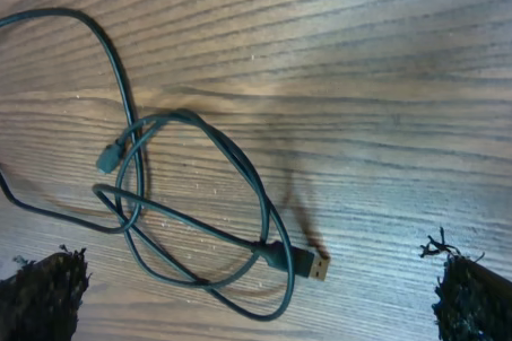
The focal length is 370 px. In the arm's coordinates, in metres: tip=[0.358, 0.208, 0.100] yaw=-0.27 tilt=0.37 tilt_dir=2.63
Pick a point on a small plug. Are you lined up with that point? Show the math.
Small plug: pixel (112, 156)
Spot straight below the gripper: (340, 143)
Offset right in the picture ≈ -0.150 m
Offset up in the picture ≈ -0.029 m
Picture right, in the arm's axes = (cos(yaw), sin(yaw)) = (cos(-0.27), sin(-0.27)) = (0.964, -0.267)
Picture up, in the arm's axes = (-sin(yaw), cos(yaw)) = (0.267, 0.964)
Move = offset right × picture right + offset up × picture up = -0.150 × (0.964, -0.267) + (-0.029) × (0.267, 0.964) = (-0.152, 0.012) m
Target = tip + move = (0.358, 0.208) + (-0.152, 0.012) = (0.206, 0.220) m
Length of the move = √((-0.152)² + 0.012²) = 0.152 m
Lined up (within 0.02 m)? 0.152 ≥ 0.02, so no
